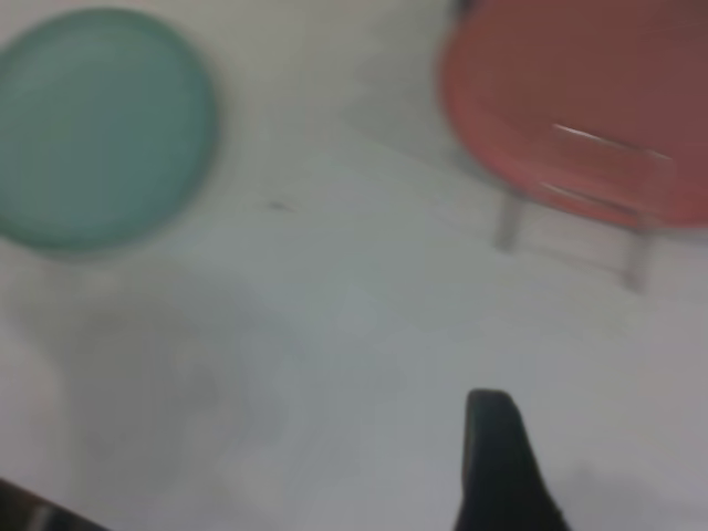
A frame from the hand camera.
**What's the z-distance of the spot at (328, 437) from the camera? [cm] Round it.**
About 43 cm

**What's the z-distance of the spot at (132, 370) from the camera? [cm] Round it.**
About 47 cm

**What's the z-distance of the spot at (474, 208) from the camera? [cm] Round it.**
About 47 cm

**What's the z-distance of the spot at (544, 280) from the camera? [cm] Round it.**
About 45 cm

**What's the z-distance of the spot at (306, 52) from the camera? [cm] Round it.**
About 53 cm

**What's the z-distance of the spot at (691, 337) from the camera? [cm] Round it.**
About 42 cm

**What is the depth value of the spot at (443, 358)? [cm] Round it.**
About 44 cm

